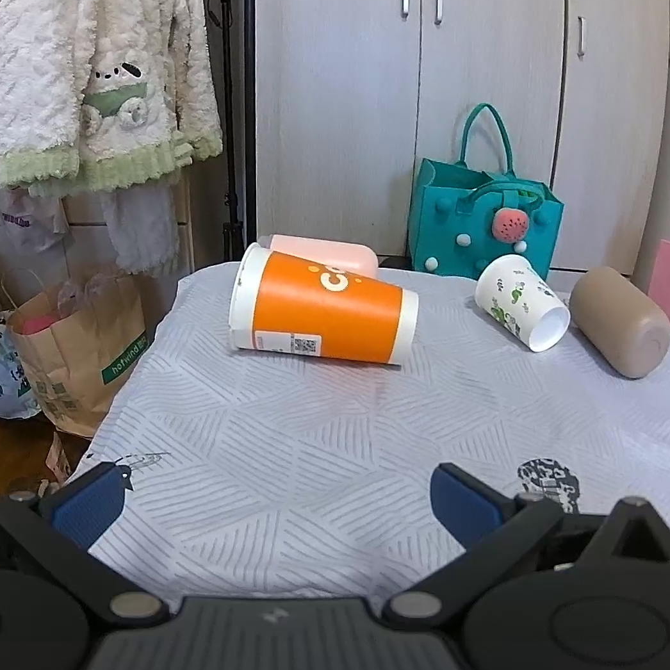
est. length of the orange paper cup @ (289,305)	13.6 centimetres
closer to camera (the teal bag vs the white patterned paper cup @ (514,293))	The white patterned paper cup
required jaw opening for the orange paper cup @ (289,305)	6.9 centimetres
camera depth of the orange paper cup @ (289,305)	34.5 centimetres
